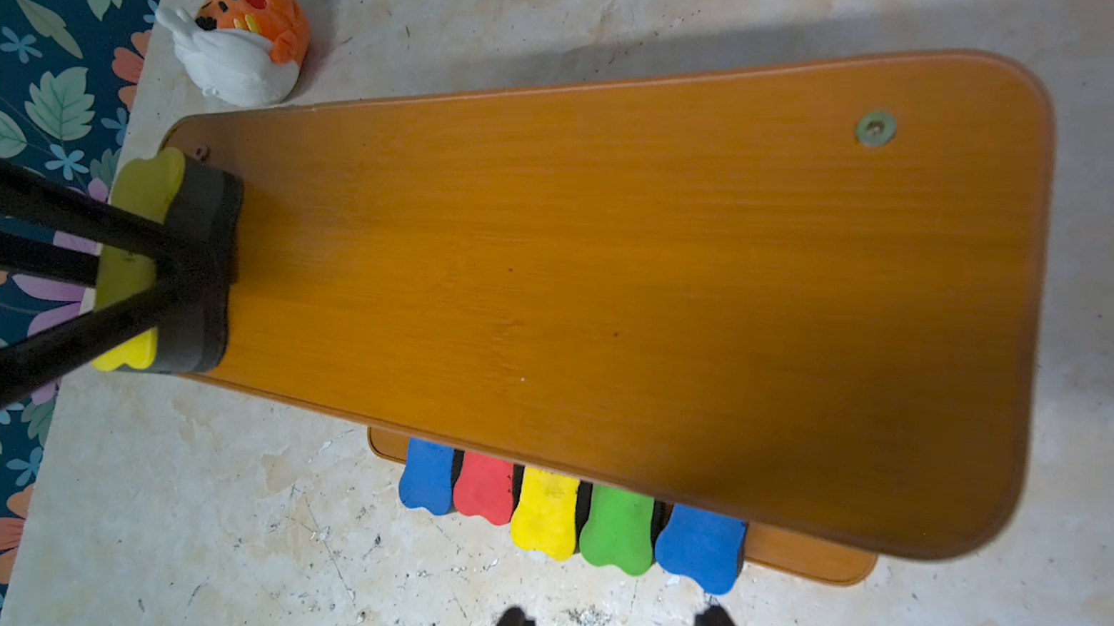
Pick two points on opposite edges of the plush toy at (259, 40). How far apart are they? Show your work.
Physical span ≈ 9.5 cm
Endpoints: (185, 67), (307, 23)
Span in the image = √((307 − 185)² + (67 − 23)²) = 130 px
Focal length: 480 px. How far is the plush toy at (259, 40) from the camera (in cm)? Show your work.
Depth = focal length × physical span ÷ span in the image = 480 × 9.5 ÷ 130 = 35.1 cm
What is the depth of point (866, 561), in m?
0.210
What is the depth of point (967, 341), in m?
0.091
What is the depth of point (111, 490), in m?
0.428
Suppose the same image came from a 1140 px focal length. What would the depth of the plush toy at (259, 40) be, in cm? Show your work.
Depth = focal length × physical span ÷ span in the image = 1140 × 9.5 ÷ 130 = 83.3 cm
